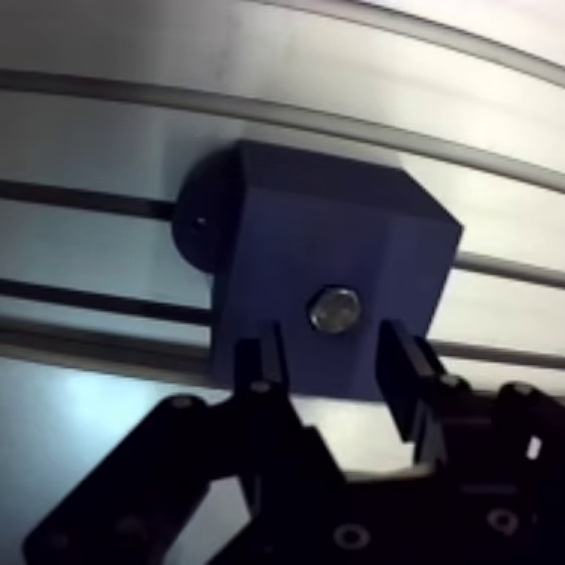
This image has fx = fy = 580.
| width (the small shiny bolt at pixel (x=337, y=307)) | 1.8 cm |
